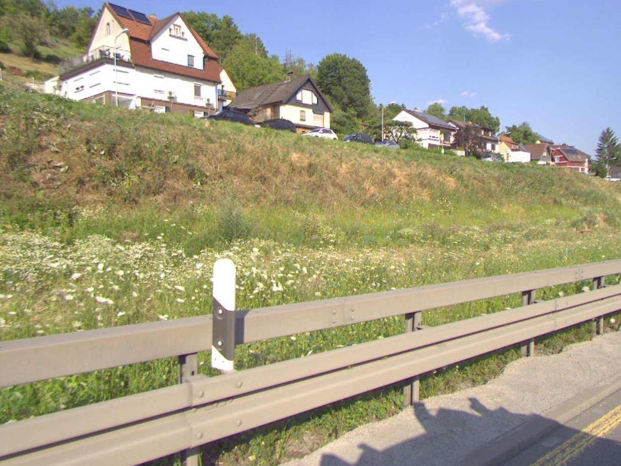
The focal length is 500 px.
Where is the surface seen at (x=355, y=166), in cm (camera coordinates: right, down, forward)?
(279, -394, 3066)

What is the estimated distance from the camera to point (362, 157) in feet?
113

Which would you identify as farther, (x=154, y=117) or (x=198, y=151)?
(x=154, y=117)

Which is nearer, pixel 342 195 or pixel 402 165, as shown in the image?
pixel 342 195

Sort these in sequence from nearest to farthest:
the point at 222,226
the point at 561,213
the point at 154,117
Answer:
the point at 222,226
the point at 154,117
the point at 561,213

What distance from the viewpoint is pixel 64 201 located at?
1352 centimetres

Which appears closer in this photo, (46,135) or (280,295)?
(280,295)

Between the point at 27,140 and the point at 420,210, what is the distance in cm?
1990

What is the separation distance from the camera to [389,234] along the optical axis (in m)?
19.4

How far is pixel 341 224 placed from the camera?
19884 millimetres

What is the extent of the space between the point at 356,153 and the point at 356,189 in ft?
26.0

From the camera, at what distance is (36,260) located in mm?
8879

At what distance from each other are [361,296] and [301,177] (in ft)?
58.3

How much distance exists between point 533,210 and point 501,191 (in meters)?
3.06

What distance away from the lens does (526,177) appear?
161ft

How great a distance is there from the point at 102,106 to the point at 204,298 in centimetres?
1915

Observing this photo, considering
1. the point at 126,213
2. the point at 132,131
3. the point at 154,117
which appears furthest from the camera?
the point at 154,117

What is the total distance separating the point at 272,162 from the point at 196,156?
170 inches

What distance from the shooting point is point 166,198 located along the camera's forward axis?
54.7 ft

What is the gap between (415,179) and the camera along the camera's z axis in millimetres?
34185

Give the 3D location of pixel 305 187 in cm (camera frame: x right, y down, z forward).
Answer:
(-23, -207, 2378)

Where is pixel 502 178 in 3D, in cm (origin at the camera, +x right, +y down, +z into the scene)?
(1793, -490, 4677)

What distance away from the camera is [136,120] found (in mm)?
18592
